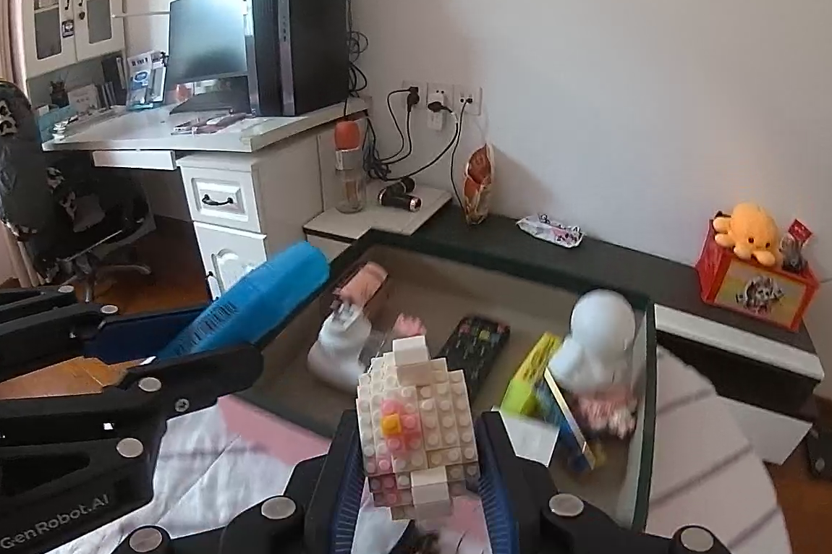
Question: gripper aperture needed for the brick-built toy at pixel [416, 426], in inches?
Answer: 1.0 in

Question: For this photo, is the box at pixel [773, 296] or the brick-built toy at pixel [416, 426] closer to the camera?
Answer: the brick-built toy

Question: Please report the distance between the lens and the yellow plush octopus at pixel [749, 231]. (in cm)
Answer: 86.2 cm

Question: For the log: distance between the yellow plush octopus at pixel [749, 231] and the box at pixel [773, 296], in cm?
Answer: 19.3 cm

